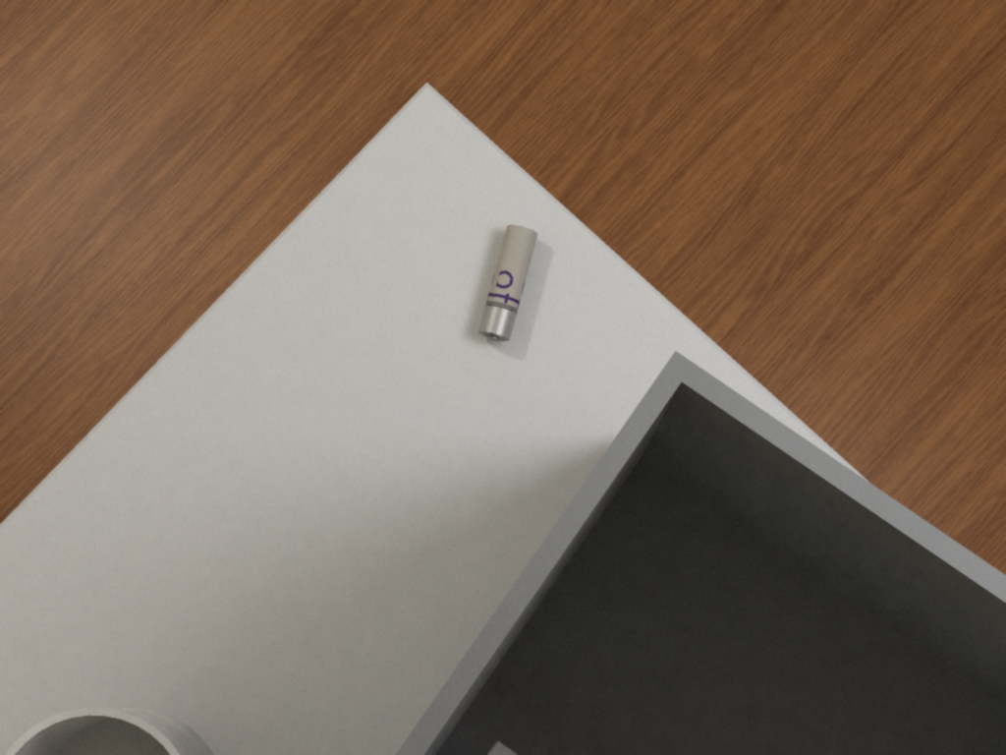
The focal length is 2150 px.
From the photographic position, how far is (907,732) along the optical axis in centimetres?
92.7

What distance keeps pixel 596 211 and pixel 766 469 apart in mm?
847

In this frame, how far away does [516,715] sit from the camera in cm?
92.9

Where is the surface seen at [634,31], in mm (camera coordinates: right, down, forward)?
(99, -262, 1633)

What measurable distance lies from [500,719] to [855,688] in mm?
154

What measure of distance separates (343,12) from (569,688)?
83.0 cm

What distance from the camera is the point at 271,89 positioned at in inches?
64.01

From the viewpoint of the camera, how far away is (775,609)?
3.069 ft

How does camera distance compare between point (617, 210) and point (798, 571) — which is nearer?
point (798, 571)

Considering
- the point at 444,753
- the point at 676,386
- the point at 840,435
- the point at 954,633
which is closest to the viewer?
the point at 676,386

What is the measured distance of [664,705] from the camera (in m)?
0.929

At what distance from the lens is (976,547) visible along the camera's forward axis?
1573mm

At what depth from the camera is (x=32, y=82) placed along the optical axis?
1627 millimetres

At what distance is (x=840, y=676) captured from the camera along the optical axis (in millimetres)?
931

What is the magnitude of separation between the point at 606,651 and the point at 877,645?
0.118 metres

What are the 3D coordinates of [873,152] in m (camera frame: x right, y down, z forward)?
(0.279, -0.169, 1.618)

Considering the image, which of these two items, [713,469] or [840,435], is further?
[840,435]
